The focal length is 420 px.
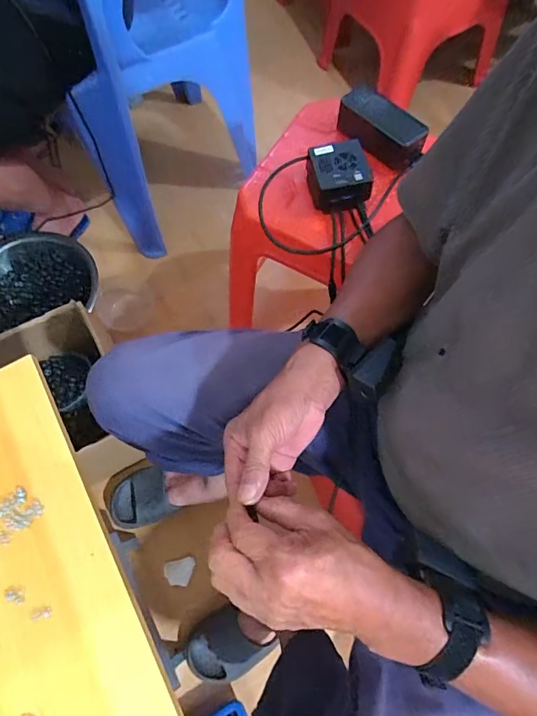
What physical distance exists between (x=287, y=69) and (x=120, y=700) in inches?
55.81

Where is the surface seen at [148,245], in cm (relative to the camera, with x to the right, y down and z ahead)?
(-29.5, -27.6, 103.8)

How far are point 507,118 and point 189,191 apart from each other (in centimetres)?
96.2

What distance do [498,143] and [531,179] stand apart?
0.04 meters

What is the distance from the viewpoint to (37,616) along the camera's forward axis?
38.4cm

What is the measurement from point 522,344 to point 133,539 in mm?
806

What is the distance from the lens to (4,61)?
2.345 feet

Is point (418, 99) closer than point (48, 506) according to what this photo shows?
No

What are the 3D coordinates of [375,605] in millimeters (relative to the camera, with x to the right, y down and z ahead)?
(73, 170, 290)

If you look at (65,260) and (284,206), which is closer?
(284,206)

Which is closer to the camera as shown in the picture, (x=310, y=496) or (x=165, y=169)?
(x=310, y=496)

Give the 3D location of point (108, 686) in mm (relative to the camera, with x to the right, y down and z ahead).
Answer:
(-143, 292, 375)

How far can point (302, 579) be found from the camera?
0.910 feet

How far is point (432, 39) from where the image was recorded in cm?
101.2

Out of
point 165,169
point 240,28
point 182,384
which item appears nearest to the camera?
point 182,384

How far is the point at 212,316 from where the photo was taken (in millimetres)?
1030

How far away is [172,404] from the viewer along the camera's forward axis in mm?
461

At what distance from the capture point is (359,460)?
489mm

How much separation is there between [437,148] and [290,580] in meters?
0.37

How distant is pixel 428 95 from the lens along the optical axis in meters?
1.13

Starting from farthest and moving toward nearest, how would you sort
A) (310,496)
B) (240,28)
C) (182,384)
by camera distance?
(240,28) > (310,496) > (182,384)

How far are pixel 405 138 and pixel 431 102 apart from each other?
76.4 cm

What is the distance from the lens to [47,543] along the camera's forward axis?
407mm
